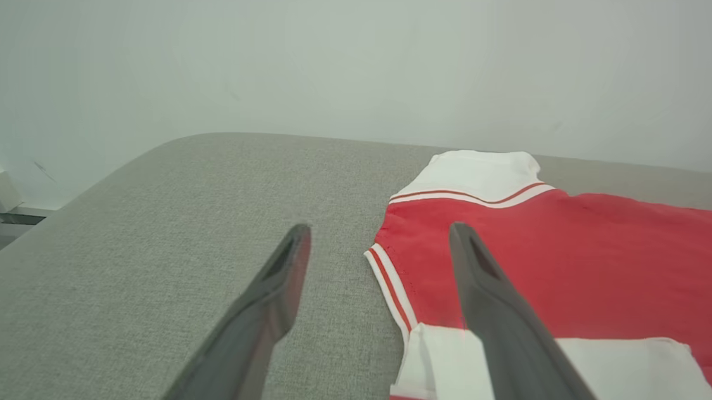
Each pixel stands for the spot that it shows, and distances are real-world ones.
Prompt: Between the spot at pixel (x=87, y=112) and the spot at pixel (x=466, y=24), what's the distance? Tell me briefly.
Response: The distance is about 72.1 cm.

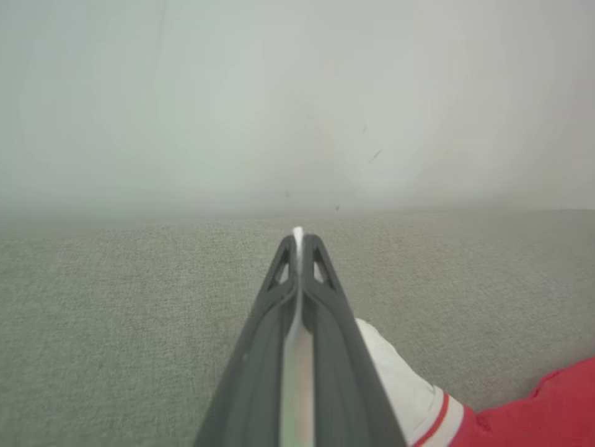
Prompt: Between the spot at pixel (x=480, y=141) and the spot at pixel (x=519, y=322), what's the distance? Tell me briefly.
Response: The distance is about 33.4 cm.

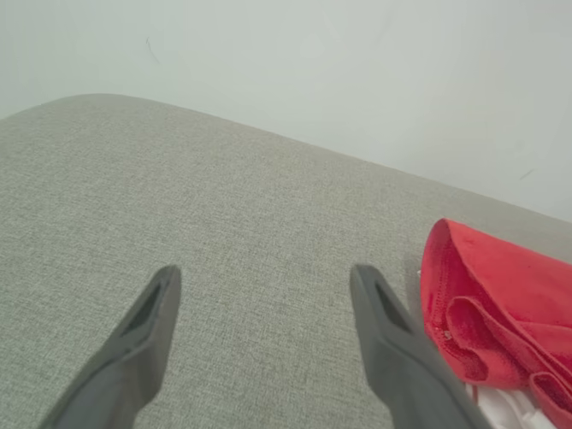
Prompt: Between the spot at pixel (x=536, y=32) and the spot at pixel (x=126, y=46), what's the distance? Tell me briefly.
Response: The distance is about 56.6 cm.

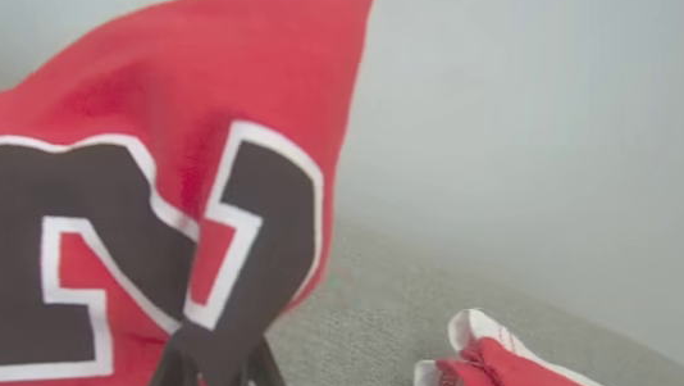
Prompt: Between the spot at pixel (x=627, y=385) and the spot at pixel (x=664, y=78), what's the distance? Tell me briefly.
Response: The distance is about 19.7 cm.

